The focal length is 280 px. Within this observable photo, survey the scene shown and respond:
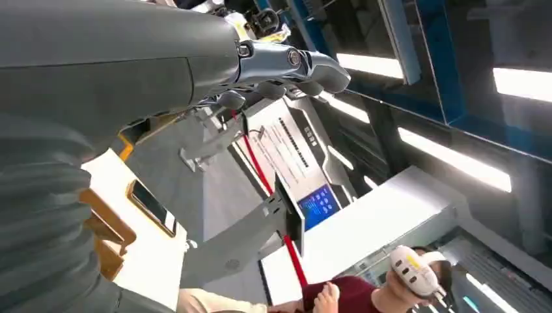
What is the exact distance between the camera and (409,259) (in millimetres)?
895

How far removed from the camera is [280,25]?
2.152 meters
